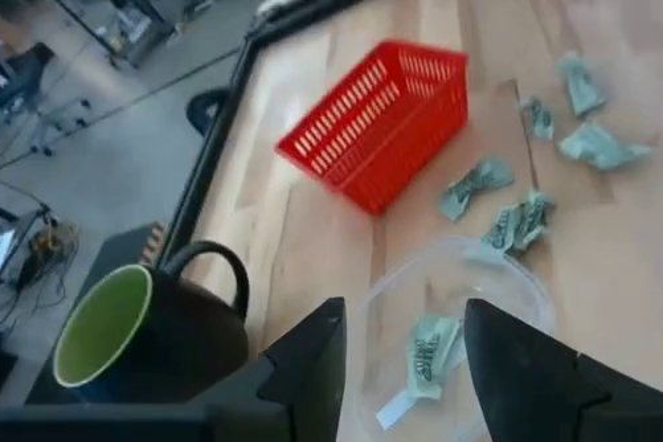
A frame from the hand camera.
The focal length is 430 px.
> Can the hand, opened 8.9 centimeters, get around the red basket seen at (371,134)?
No.
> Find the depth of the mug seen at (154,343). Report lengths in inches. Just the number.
10.2
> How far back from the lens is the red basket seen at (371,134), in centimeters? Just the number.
41.9
